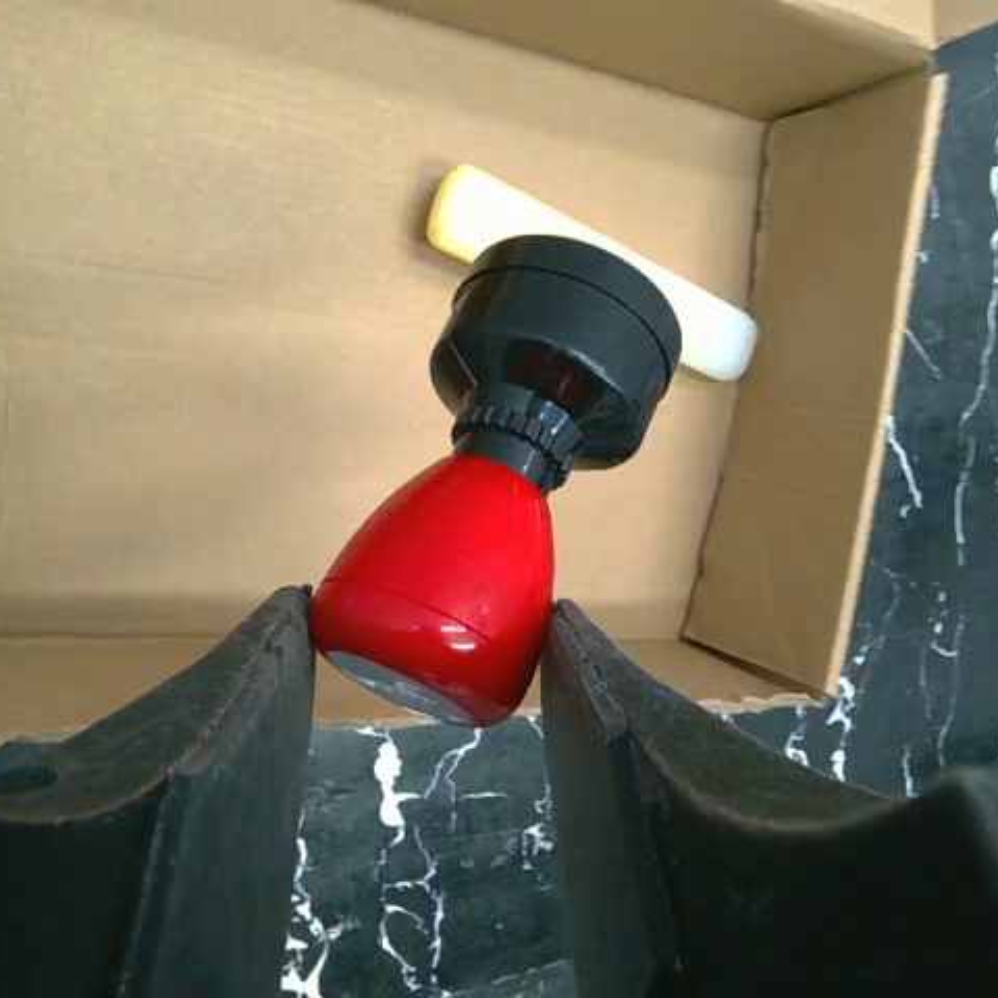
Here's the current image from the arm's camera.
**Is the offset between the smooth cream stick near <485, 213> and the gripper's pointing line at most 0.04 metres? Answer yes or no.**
Yes

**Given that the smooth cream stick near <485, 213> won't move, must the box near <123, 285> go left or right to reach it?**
Right

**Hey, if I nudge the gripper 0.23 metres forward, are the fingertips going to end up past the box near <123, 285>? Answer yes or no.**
Yes

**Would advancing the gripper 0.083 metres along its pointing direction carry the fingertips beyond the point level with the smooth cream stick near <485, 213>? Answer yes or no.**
No

